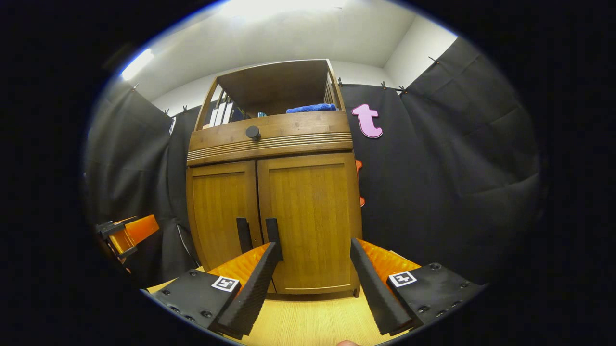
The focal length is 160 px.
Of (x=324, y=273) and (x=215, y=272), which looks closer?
(x=215, y=272)

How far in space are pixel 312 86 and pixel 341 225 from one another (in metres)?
0.86

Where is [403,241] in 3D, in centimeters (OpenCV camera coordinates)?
(65.8, 51.6, 84.4)

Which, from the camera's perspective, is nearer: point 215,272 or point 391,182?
point 215,272

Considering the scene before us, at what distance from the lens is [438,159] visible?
779mm

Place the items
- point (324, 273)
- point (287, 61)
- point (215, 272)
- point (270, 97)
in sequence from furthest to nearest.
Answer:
point (270, 97) > point (287, 61) > point (324, 273) > point (215, 272)

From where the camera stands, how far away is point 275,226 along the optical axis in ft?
1.28

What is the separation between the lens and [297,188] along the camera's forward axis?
0.43m

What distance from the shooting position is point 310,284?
0.41 meters

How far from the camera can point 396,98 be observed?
1.02m

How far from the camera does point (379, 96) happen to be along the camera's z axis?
103.5 cm

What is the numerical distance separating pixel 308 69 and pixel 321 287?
1.11 m

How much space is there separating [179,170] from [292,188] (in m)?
1.09

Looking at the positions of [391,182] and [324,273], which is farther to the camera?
[391,182]

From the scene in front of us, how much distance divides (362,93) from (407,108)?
16.68 inches

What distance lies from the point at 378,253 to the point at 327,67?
896 mm

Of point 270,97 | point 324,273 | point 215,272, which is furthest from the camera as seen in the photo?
point 270,97

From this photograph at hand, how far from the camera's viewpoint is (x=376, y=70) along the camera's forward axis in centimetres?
161.0

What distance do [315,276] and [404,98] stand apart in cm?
157.0

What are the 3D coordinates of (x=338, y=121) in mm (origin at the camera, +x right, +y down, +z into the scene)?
(95, -206, 466)

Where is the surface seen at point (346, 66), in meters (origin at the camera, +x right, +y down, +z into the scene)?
(0.543, -1.810, 1.621)

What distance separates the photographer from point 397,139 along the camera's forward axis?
958 millimetres

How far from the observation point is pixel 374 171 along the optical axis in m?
0.95
